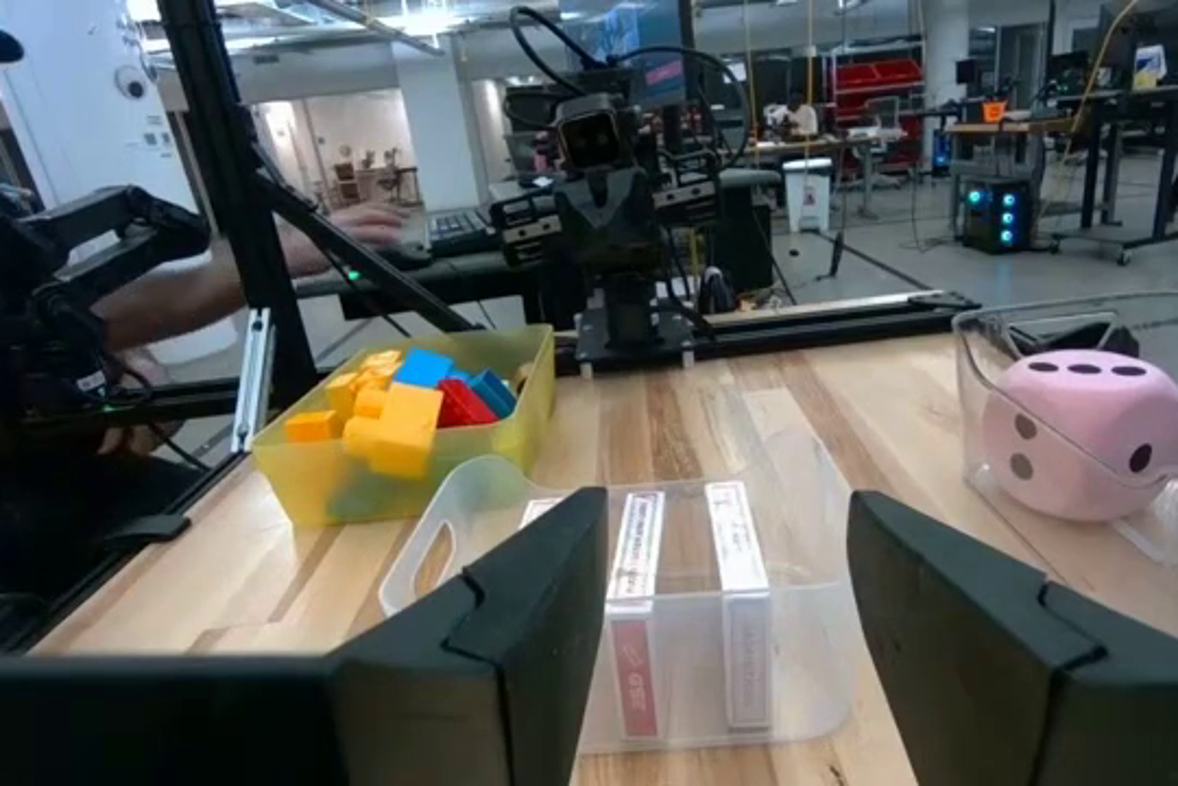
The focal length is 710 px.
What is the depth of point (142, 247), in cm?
84.3
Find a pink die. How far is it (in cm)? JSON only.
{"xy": [1096, 394], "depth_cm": 38.5}
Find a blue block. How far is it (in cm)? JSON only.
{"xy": [417, 363], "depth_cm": 59.5}
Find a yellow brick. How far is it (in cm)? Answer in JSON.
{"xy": [310, 424], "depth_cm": 51.7}
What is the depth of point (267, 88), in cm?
446.8
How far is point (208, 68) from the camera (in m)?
0.632
